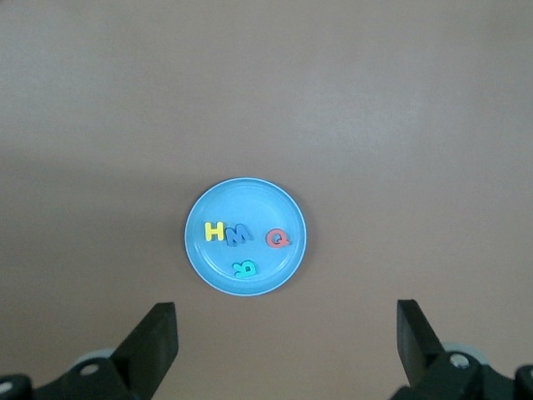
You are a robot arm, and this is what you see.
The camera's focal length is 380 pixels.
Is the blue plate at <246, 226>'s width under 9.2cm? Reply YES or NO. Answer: NO
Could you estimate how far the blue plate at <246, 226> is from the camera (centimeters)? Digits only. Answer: 63.0
